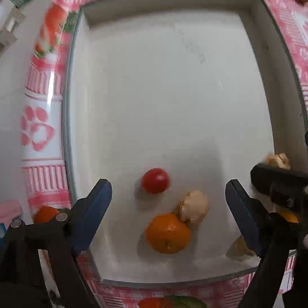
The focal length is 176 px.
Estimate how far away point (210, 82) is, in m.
0.161
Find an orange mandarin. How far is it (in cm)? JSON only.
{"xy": [168, 232], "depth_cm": 12.3}
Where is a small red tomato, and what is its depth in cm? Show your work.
Position in the image: (155, 180)
Edge pixels: (148, 171), (162, 192)
Span in the image = sqrt((162 - 148)^2 + (192 - 171)^2) = 25 px
Physical span: about 2.1 cm
Depth = focal length * physical span / span in the image = 176 * 2.1 / 25 = 14.8 cm
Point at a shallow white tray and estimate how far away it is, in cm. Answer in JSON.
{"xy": [257, 1], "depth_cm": 14.6}
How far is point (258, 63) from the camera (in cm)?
16.2
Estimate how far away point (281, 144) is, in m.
0.154
